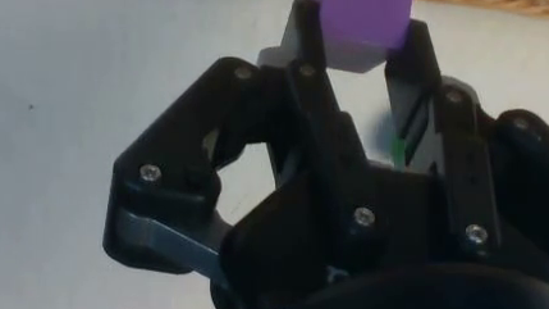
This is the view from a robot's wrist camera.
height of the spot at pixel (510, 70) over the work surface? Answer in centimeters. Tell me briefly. Its height is 0.0cm.
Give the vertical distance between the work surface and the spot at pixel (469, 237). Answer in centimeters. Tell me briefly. It's 26.1cm up.
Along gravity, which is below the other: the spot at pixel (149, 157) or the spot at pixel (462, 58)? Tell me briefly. The spot at pixel (462, 58) is lower.
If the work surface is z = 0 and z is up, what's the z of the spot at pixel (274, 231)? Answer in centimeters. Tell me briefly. Its height is 25.3cm.
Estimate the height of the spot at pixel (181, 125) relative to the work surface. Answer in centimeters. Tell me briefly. Its height is 21.9cm.
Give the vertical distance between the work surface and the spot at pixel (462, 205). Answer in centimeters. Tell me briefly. Its height is 25.2cm.
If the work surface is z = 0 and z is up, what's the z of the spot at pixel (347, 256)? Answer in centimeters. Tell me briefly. It's 26.2cm up.
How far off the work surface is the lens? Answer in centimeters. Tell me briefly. It's 36.0cm up.
